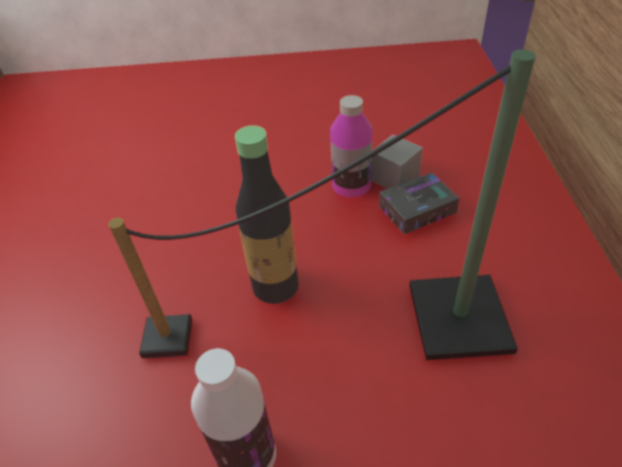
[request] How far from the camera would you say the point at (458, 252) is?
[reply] roughly 27.3 in
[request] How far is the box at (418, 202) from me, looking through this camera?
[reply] roughly 28.4 in
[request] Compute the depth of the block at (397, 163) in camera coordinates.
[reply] roughly 29.4 in
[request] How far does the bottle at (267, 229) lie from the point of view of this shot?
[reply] roughly 22.0 in
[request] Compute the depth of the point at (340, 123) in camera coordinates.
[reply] roughly 28.0 in
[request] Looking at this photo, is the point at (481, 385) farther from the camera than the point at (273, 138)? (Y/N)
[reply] N
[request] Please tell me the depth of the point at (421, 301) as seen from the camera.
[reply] roughly 24.6 in
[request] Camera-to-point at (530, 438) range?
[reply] roughly 20.4 in
